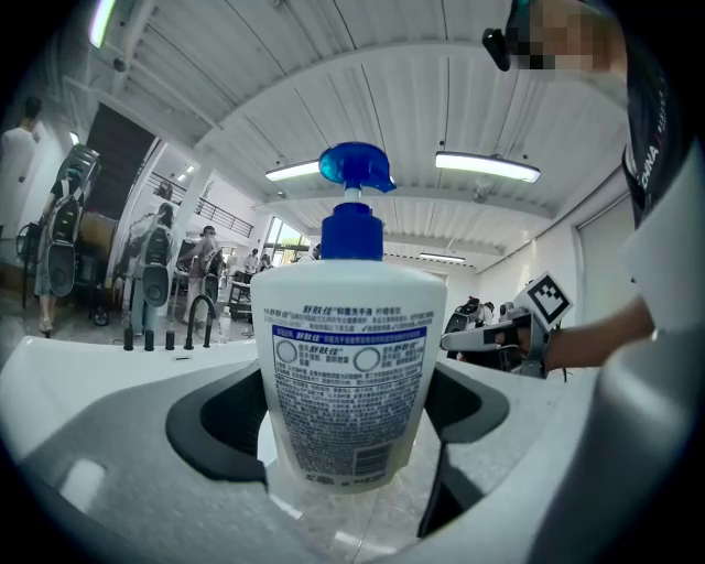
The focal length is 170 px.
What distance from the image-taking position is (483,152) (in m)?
1.352

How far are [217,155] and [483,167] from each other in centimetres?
396.5

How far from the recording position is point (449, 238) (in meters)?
3.679

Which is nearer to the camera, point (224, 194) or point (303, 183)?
point (303, 183)

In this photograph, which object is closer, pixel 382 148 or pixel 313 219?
pixel 382 148

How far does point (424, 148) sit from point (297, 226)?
383.3 cm

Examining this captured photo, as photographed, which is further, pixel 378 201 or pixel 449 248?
pixel 449 248

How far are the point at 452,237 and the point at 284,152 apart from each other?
387.7 cm

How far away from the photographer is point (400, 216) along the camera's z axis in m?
3.342

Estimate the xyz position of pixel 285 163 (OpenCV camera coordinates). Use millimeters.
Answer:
(-1074, -1935, 2333)

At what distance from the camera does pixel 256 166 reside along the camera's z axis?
8.021 feet

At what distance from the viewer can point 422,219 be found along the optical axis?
10.635 feet

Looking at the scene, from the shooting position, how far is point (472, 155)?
121.5cm

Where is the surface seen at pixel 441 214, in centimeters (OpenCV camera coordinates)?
(174.6, -127.1, 286.4)

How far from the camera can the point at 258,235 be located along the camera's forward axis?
7513 mm

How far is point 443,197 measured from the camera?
2170 millimetres

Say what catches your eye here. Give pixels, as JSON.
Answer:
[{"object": "white plastic pump bottle", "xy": [347, 365]}]

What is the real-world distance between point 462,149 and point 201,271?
386.4cm
